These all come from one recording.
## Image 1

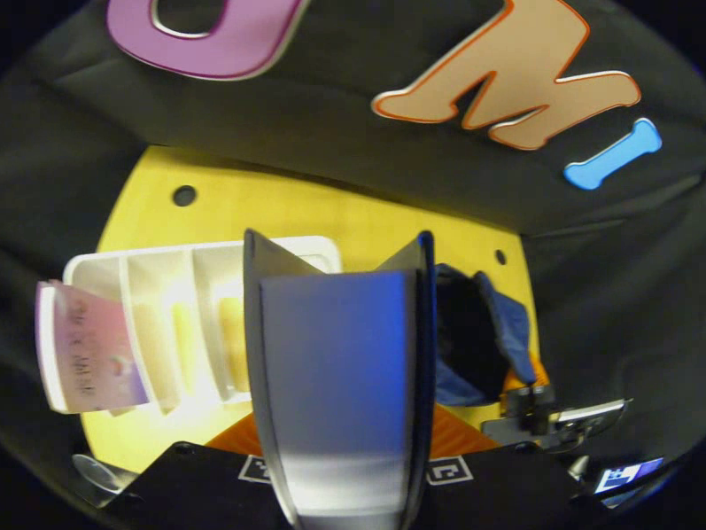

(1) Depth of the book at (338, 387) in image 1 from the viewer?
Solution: Relative to the camera, the book at (338, 387) in image 1 sits at a depth of 63 millimeters.
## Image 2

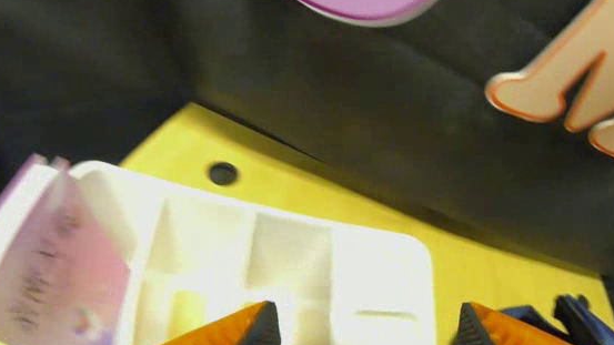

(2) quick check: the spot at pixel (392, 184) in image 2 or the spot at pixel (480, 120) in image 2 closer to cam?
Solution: Between the spot at pixel (392, 184) in image 2 and the spot at pixel (480, 120) in image 2, the one closer to the camera is the spot at pixel (480, 120) in image 2.
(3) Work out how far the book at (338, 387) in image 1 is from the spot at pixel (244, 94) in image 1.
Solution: The vector from the book at (338, 387) in image 1 to the spot at pixel (244, 94) in image 1 has a length of 371 millimeters.
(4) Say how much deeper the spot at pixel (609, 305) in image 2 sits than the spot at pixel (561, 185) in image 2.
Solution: From the camera, the spot at pixel (609, 305) in image 2 is more distant than the spot at pixel (561, 185) in image 2 by 174 millimeters.
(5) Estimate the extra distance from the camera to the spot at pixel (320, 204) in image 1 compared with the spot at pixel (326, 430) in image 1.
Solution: With the spot at pixel (326, 430) in image 1 set to zero depth, the spot at pixel (320, 204) in image 1 sits at 522 millimeters.
